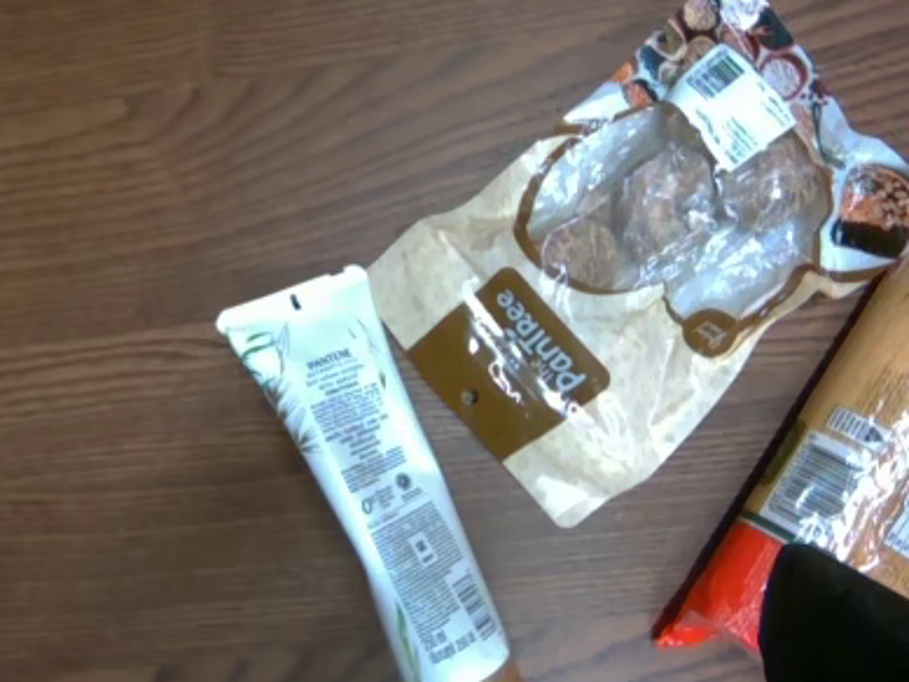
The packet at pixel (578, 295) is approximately 13.4 cm in width.
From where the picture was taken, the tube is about 34.6 cm away.
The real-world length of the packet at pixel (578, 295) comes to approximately 21.9 cm.
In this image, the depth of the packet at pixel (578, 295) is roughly 33.5 cm.
